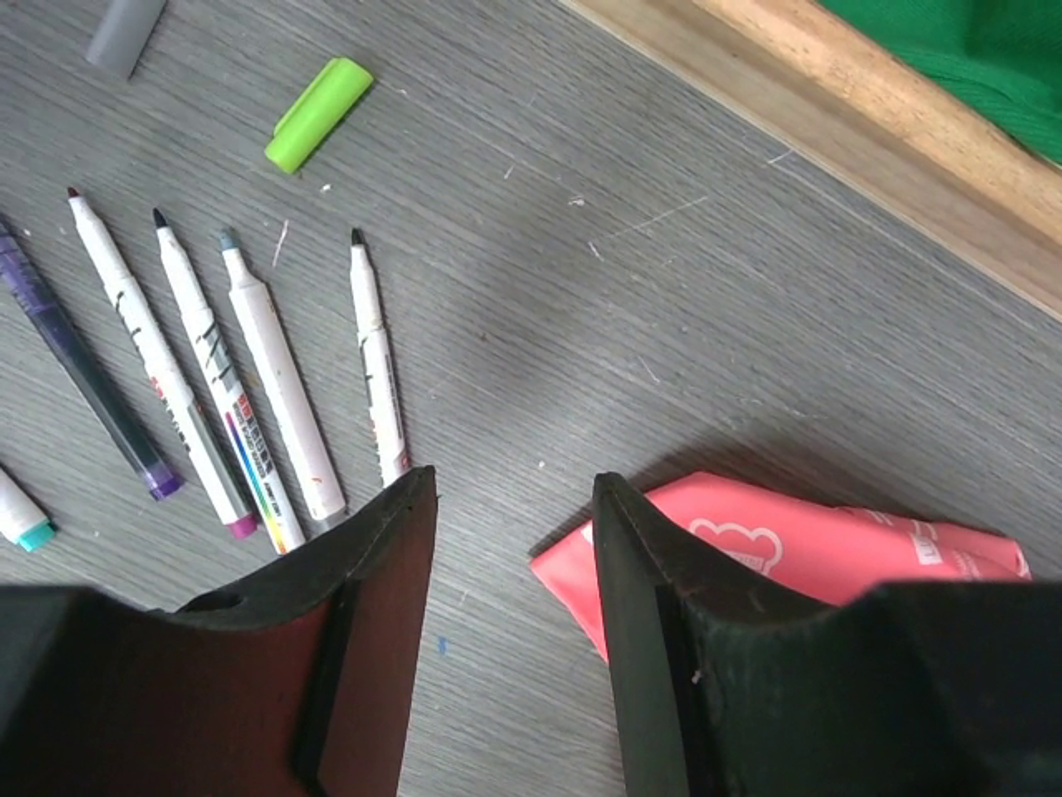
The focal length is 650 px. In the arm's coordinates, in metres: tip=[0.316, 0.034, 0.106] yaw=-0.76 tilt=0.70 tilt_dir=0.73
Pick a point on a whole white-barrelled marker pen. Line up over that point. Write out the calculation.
Whole white-barrelled marker pen: pixel (263, 332)
Spot straight below the gripper: (498, 409)
Offset right in the picture: about -0.081 m
Offset up in the picture: about 0.030 m
Picture right, in the arm's axes = (cos(yaw), sin(yaw)) = (cos(-0.76), sin(-0.76)) = (0.725, -0.689)
Picture up, in the arm's axes = (-sin(yaw), cos(yaw)) = (0.689, 0.725)
Move = offset right * picture right + offset up * picture up = -0.081 * (0.725, -0.689) + 0.030 * (0.689, 0.725) = (-0.038, 0.078) m
New position = tip + move = (0.316, 0.034) + (-0.038, 0.078) = (0.278, 0.112) m
Length of the move = sqrt((-0.038)^2 + 0.078^2) = 0.087 m
Lined up to begin with (within 0.02 m)? 0.087 >= 0.02, so no
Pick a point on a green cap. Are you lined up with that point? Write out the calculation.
Green cap: pixel (334, 92)
Spot straight below the gripper: (498, 409)
Offset right in the picture: about -0.052 m
Offset up in the picture: about 0.106 m
Picture right, in the arm's axes = (cos(yaw), sin(yaw)) = (cos(-0.76), sin(-0.76)) = (0.725, -0.689)
Picture up, in the arm's axes = (-sin(yaw), cos(yaw)) = (0.689, 0.725)
Move = offset right * picture right + offset up * picture up = -0.052 * (0.725, -0.689) + 0.106 * (0.689, 0.725) = (0.035, 0.113) m
New position = tip + move = (0.316, 0.034) + (0.035, 0.113) = (0.351, 0.147) m
Length of the move = sqrt(0.035^2 + 0.113^2) = 0.118 m
Lined up (within 0.02 m)? 0.118 >= 0.02, so no
